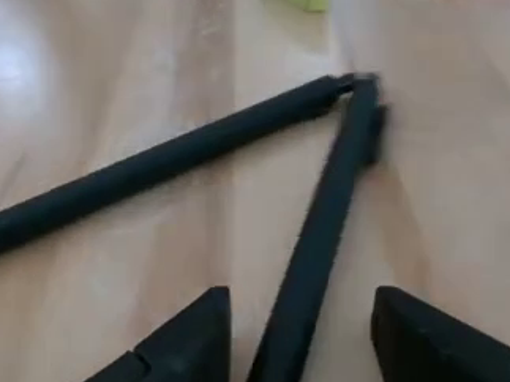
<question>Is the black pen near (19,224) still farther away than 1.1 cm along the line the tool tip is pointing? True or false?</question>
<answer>True.</answer>
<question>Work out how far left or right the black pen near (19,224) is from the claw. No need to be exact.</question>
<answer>7 cm left.</answer>
